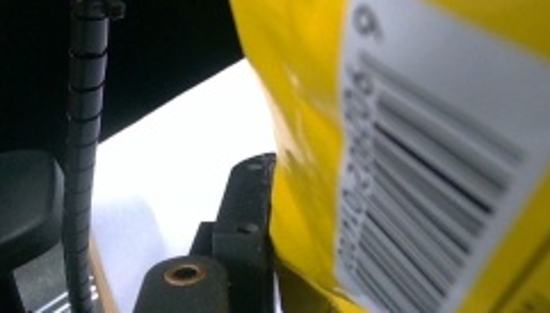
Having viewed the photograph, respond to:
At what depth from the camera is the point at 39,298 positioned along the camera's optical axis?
1.24 m

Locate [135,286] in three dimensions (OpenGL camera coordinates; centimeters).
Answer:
(-7.9, -7.4, -28.5)

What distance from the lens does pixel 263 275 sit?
0.287ft

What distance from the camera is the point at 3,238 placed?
24.1cm

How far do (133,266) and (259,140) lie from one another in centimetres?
11.4

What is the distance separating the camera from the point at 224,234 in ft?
0.29

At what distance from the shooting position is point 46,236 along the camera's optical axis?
0.25m

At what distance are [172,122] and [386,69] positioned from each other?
13.93 inches

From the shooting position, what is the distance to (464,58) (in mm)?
42

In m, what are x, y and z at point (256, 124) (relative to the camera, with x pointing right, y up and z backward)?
(-0.012, 0.022, -0.352)

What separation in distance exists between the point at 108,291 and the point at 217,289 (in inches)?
9.37

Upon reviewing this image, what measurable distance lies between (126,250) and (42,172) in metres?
0.07

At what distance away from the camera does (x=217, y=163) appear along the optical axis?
0.34 meters

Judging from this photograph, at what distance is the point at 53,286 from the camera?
4.104 feet

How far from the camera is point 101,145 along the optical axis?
0.40 m

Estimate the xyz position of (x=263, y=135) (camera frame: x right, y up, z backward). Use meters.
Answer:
(-0.007, 0.014, -0.340)
